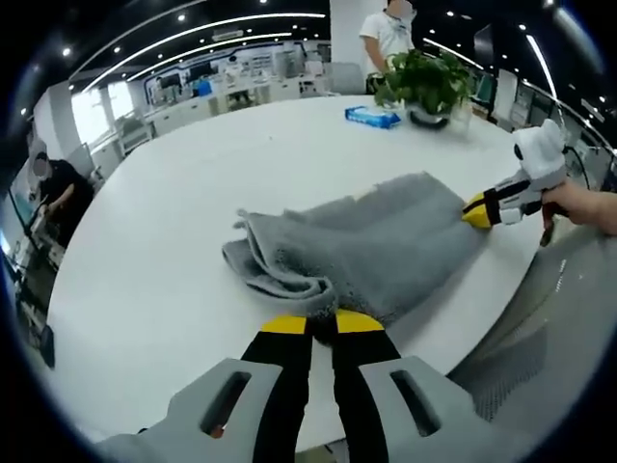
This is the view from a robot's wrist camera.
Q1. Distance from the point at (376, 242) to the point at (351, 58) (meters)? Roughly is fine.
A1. 3.77 m.

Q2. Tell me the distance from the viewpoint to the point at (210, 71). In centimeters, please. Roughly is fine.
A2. 344 cm.

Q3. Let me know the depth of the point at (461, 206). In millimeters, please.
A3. 268 mm.

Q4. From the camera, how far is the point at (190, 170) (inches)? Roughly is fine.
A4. 17 in.

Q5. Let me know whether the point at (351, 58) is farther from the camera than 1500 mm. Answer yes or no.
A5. Yes.

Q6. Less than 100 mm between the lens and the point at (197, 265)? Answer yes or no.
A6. No.

